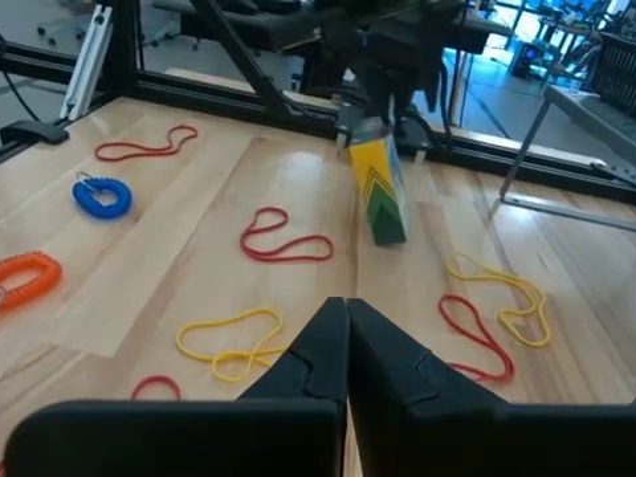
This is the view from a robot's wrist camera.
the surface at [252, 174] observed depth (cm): 45.9
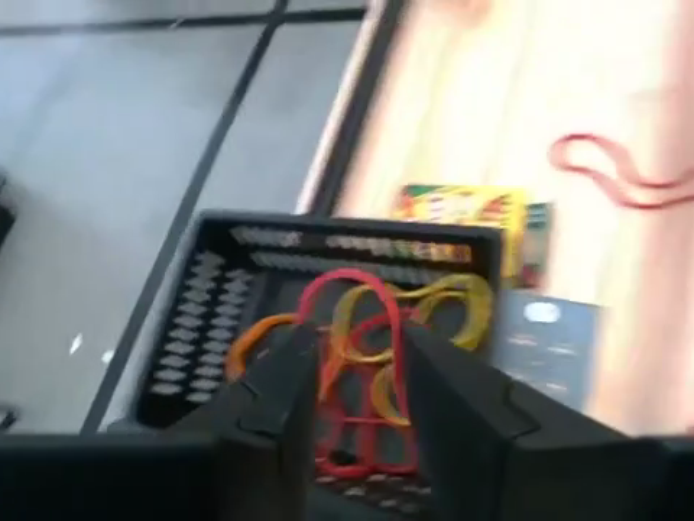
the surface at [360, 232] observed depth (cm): 20.5
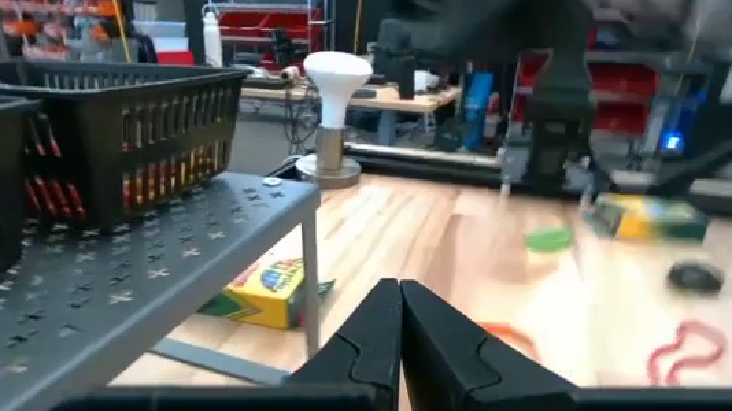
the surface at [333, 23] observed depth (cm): 444.0
